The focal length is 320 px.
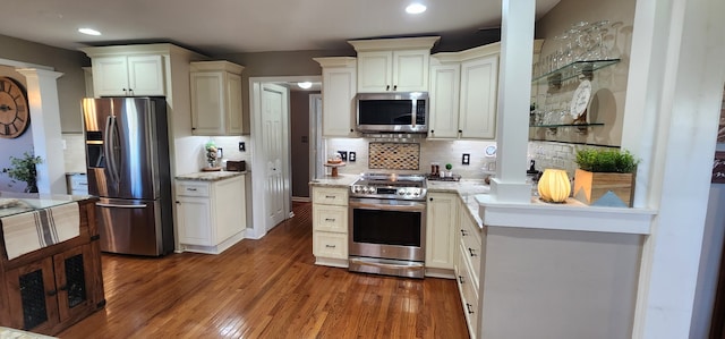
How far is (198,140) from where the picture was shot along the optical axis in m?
3.96

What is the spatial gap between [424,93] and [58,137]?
4.29m

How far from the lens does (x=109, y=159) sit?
3.37 meters

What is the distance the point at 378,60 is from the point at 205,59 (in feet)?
7.14

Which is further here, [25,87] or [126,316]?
[25,87]

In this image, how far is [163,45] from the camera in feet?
11.0

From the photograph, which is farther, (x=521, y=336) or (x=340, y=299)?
(x=340, y=299)

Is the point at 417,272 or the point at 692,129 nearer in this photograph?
the point at 692,129

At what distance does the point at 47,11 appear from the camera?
2617mm

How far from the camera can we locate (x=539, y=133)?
2.68 meters

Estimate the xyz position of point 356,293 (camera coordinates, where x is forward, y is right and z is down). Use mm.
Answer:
(2785, -54, 1067)

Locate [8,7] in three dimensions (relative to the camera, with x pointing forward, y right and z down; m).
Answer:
(2.53, -2.77, -1.27)

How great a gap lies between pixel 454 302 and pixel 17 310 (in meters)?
2.92

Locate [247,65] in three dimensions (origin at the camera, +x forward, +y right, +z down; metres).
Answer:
(3.96, -1.41, -1.28)

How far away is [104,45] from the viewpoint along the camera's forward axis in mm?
3646

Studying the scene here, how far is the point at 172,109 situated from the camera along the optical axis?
3486 mm

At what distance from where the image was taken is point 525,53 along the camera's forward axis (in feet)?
4.71

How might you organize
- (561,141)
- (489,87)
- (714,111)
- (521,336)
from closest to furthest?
(714,111)
(521,336)
(561,141)
(489,87)

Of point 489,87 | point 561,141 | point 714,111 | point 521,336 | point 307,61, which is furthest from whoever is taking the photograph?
point 307,61

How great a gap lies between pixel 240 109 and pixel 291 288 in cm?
230

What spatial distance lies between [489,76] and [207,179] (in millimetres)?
3026

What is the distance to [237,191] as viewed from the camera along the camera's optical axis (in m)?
3.94

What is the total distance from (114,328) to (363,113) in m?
2.61
